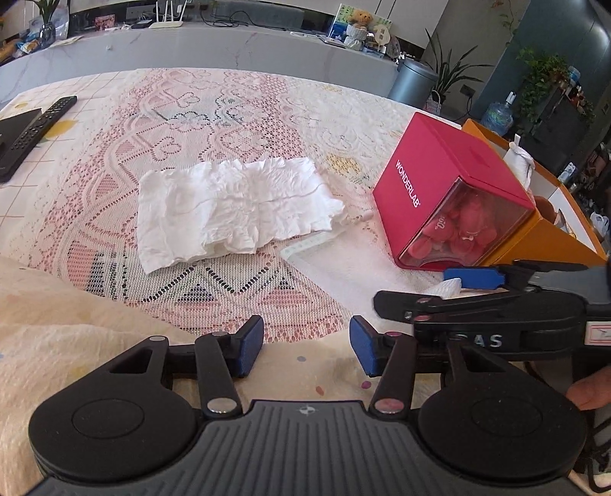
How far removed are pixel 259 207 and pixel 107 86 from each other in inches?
17.00

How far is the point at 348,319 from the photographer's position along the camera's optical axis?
0.747 feet

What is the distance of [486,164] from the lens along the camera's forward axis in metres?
0.231

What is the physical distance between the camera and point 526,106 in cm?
183.0

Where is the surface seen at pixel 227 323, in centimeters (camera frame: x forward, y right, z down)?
(19.9, -5.8, 5.0)

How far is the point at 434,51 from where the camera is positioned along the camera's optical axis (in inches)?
62.10

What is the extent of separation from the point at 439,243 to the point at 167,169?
29.0 cm

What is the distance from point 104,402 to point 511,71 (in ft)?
9.943

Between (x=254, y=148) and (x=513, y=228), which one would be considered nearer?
(x=513, y=228)

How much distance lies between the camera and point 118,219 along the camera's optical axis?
0.222m

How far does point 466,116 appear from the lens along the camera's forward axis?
7.009ft

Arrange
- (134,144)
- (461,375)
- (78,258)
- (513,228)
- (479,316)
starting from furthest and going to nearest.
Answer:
(134,144), (513,228), (78,258), (479,316), (461,375)

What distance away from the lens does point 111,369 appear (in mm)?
68

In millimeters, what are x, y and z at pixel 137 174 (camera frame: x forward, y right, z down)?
(256, -181, -86)

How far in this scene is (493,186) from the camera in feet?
0.672

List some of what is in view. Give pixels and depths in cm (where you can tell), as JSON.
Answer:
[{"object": "crumpled white cloth", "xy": [237, 206], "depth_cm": 24.5}, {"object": "red box", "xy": [443, 179], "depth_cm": 21.4}, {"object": "lace-covered table", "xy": [237, 115]}]

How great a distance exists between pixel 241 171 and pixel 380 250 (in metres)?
0.163

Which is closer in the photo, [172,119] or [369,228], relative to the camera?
[369,228]
